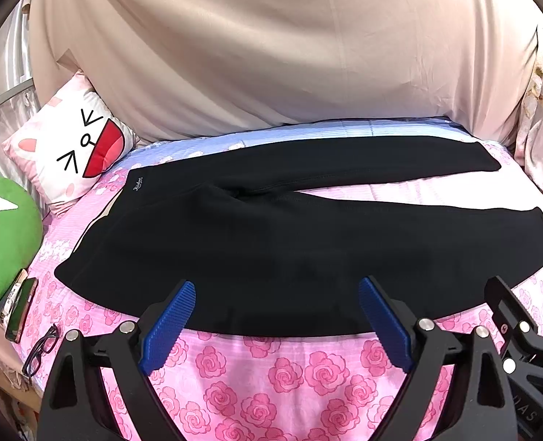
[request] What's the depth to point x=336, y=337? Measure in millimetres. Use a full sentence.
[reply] In this image, the depth of point x=336, y=337 is roughly 175 millimetres.
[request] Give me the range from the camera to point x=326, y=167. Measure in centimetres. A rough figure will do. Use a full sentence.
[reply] The distance between the lens and point x=326, y=167 is 34 centimetres.
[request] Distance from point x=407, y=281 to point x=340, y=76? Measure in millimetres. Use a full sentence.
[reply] Measured point to point, point x=340, y=76 and point x=407, y=281 are 399 millimetres apart.
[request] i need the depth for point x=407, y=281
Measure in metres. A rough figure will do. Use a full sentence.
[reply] Looking through the camera, point x=407, y=281 is about 0.20 metres away.
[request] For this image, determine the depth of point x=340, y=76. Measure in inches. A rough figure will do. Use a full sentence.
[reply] From the lens, point x=340, y=76 is about 15 inches away.
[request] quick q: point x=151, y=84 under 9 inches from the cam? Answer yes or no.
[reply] No.
